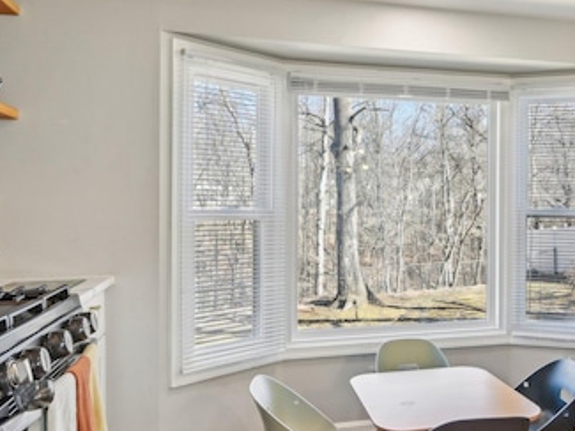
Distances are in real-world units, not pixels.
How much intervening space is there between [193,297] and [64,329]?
984mm

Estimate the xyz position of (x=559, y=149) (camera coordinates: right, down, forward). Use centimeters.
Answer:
(167, -41, 327)

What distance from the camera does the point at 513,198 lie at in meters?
3.33

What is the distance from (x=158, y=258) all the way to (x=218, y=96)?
0.87m

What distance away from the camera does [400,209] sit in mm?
3387

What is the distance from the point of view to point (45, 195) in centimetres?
272

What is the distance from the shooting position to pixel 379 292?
3.40 metres

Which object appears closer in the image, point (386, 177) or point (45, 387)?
point (45, 387)

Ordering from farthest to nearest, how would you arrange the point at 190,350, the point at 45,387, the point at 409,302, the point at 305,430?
the point at 409,302, the point at 190,350, the point at 305,430, the point at 45,387

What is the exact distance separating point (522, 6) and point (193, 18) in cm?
167

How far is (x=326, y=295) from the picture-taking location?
3.36 meters

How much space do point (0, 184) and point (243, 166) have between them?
1.08m

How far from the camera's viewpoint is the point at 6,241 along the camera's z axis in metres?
2.70

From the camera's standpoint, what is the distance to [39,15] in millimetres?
2709

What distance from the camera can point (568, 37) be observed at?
3043 millimetres

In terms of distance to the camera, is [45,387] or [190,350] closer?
[45,387]

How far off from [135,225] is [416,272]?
1.65 meters

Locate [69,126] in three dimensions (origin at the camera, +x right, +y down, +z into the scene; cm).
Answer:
(-95, -40, 273)

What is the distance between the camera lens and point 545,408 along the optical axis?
2.40 m

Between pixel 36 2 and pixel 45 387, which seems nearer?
pixel 45 387

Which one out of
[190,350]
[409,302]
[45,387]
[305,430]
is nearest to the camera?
[45,387]

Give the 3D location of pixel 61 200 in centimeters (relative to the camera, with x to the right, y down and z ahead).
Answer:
(-99, -7, 273)

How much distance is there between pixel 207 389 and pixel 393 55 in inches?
78.1
